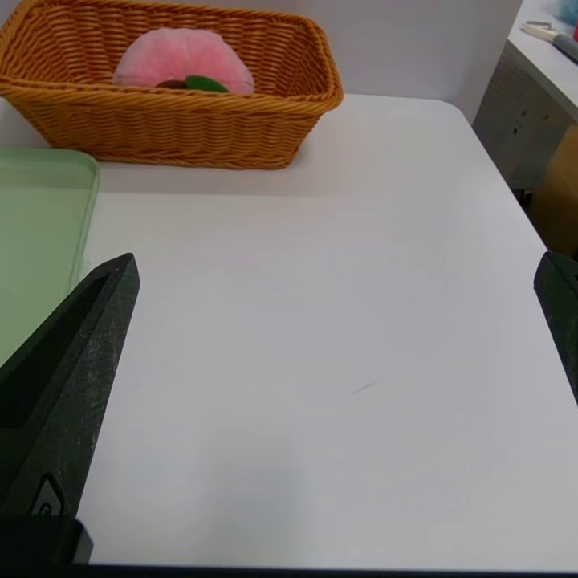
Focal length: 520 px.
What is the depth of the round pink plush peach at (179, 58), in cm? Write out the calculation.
Real size ≈ 10.0 cm
Edges: (123, 55), (243, 63)
Size in the image = √((243 − 123)² + (63 − 55)²) = 120 px
Depth = focal length × real size ÷ size in the image = 520 × 10.0 ÷ 120 = 43.3 cm
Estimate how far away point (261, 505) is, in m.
0.291
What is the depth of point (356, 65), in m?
0.601
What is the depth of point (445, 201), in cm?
50.3
